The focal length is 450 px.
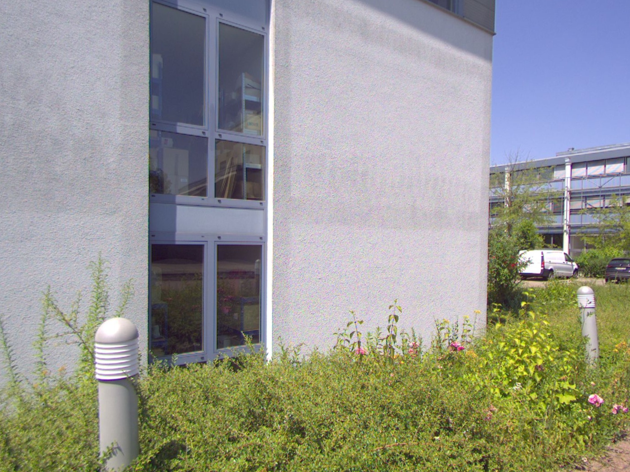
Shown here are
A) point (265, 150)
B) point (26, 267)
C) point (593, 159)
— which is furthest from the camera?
point (593, 159)

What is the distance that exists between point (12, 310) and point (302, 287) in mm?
3992

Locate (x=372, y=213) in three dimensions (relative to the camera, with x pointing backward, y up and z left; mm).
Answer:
(-8307, 398, -1058)

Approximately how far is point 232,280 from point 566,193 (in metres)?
43.7

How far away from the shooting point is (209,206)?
263 inches

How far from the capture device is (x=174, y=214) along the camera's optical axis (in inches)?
250

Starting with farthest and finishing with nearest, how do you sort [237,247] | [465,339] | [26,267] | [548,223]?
[548,223]
[465,339]
[237,247]
[26,267]

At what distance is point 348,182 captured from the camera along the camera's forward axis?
26.3ft

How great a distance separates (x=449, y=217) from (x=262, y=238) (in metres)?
4.49

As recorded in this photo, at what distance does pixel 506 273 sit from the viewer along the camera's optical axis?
51.1ft

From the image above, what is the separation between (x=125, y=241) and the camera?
5.84m

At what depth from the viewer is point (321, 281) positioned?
7.65 m

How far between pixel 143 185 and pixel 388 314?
4.98 meters

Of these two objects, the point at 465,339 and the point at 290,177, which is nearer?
the point at 290,177

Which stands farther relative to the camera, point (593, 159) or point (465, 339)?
point (593, 159)

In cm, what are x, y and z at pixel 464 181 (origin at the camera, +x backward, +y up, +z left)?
(-990, 116, -331)

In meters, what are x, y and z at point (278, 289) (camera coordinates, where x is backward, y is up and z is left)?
(-7.13, -0.83, 0.59)

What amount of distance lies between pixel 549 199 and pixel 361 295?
42.4 metres

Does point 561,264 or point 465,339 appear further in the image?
point 561,264

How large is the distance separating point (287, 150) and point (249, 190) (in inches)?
34.6

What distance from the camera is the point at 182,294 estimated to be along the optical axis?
1001 centimetres

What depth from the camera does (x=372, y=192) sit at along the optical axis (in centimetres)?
831

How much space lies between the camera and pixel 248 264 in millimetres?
7737
